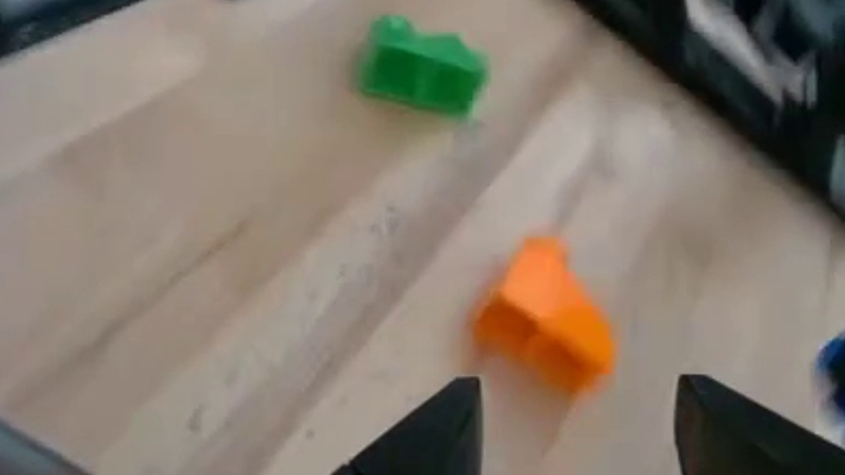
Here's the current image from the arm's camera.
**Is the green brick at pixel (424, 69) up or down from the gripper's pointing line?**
up

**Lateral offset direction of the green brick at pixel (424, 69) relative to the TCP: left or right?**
left

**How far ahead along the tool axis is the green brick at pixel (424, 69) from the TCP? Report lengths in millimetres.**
289

